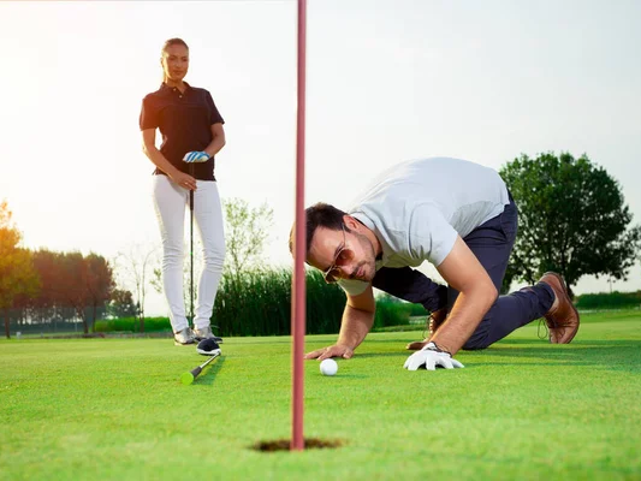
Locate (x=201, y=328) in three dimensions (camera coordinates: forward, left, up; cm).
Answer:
(572, 97, -72)

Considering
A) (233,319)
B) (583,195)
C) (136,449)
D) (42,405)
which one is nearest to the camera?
(136,449)

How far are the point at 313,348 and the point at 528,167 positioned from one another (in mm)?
30688

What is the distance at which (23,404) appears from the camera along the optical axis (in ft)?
8.53

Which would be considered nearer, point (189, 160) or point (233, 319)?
point (189, 160)

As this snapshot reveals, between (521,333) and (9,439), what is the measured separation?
6.76 m

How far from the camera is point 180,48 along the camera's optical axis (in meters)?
5.80

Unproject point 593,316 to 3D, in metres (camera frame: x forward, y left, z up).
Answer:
(14.90, -5.79, -1.62)

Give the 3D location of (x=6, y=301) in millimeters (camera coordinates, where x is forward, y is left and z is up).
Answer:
(22260, 9931, -1922)

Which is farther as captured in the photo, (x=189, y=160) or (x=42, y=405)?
(x=189, y=160)

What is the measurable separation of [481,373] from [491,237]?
1520 millimetres

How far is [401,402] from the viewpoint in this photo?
2.19m

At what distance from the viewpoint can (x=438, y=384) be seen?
2.61m

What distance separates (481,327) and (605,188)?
1249 inches

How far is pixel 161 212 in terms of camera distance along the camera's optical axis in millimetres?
5914

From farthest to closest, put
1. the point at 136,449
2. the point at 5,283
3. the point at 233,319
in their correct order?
the point at 5,283, the point at 233,319, the point at 136,449

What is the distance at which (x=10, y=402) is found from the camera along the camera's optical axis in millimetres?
2693

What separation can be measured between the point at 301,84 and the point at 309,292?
38.5 feet

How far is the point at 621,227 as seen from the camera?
108 ft

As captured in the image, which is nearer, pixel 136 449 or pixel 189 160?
pixel 136 449

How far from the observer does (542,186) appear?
3354cm

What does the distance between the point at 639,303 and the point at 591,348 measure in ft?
84.7

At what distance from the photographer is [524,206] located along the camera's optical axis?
33.5 meters
